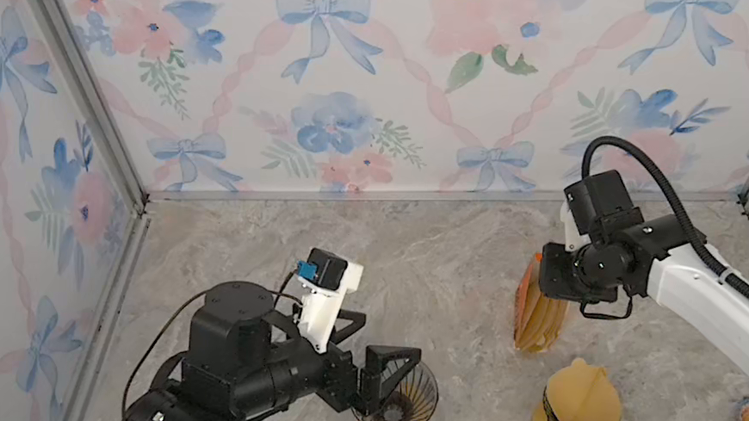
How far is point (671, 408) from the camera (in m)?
0.970
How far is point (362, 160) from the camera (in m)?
1.233
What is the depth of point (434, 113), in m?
1.150
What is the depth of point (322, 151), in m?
1.212
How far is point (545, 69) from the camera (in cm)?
108.7
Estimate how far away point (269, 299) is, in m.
0.546
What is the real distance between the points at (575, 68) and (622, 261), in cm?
54.5
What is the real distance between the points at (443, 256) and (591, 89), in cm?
39.0
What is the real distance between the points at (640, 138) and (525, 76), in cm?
26.6
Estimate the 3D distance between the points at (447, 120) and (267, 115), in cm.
32.3
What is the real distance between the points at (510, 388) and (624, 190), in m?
0.391
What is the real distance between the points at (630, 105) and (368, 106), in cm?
46.5
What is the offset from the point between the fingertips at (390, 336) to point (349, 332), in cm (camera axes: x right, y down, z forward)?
-4.7, -0.1, 2.4
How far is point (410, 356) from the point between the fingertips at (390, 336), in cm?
5.5
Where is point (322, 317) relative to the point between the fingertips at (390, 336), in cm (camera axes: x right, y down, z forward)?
-6.3, -2.8, -8.3
